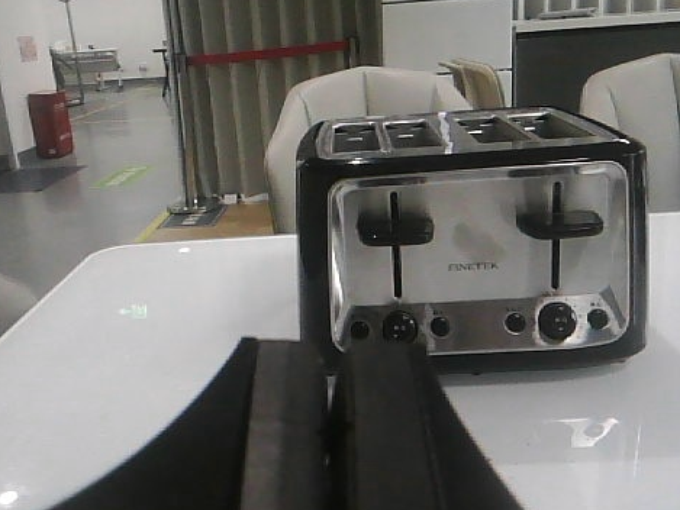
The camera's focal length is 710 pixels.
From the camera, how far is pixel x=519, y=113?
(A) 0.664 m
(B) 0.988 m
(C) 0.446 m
A

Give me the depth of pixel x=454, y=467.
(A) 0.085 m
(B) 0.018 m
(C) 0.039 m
A

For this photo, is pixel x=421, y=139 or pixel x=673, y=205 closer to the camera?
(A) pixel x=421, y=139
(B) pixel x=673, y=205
A

